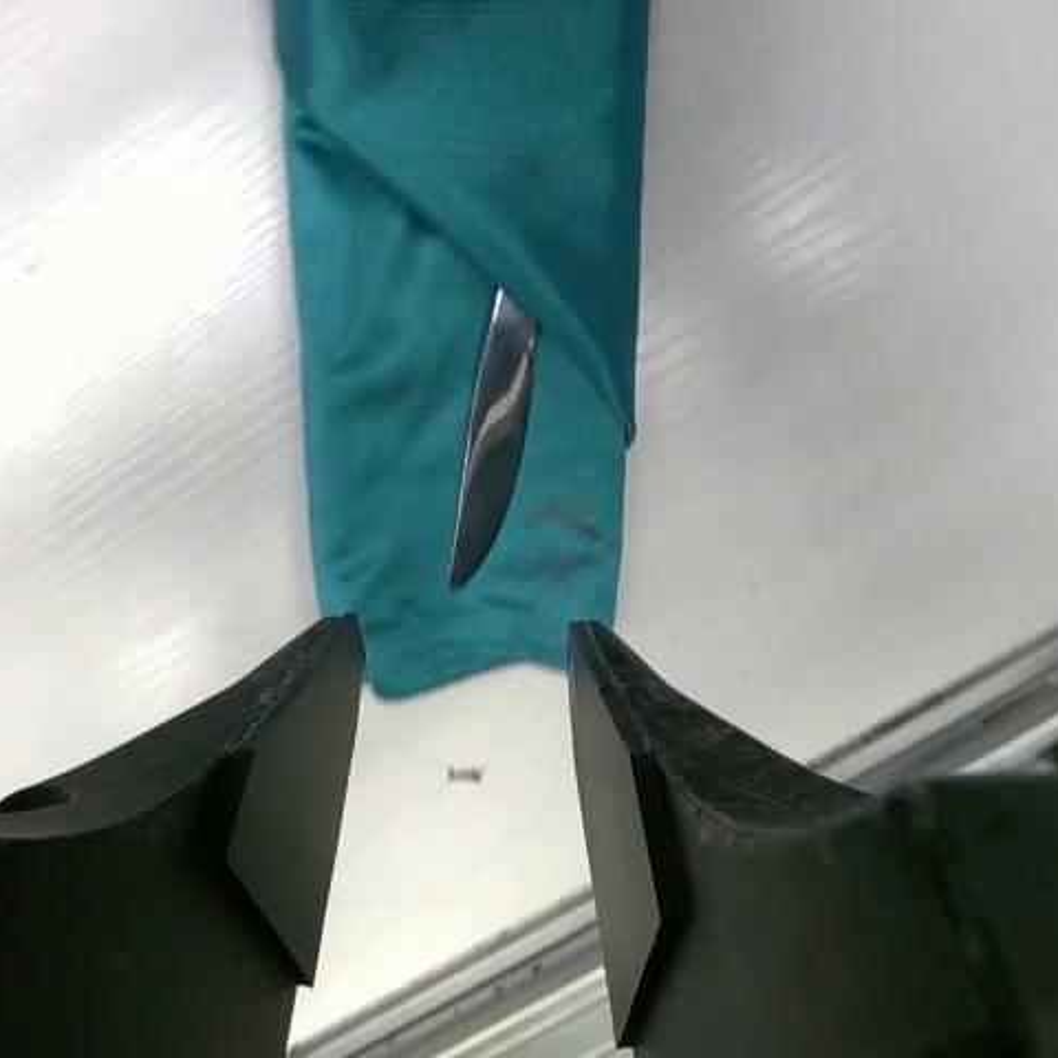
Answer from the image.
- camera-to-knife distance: 24.1 centimeters
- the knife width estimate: 1.6 centimeters
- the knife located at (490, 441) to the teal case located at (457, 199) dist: 6.5 centimeters
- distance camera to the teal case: 20.5 centimeters
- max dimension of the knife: 7.7 centimeters
